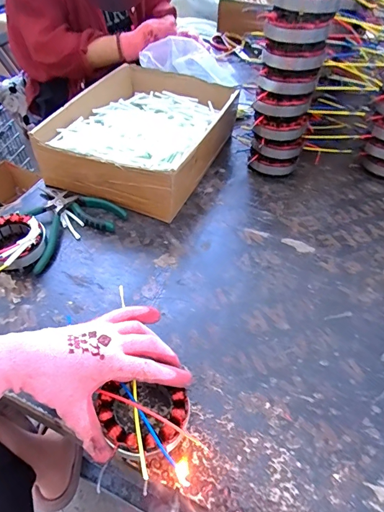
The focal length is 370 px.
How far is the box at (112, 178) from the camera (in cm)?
64.9
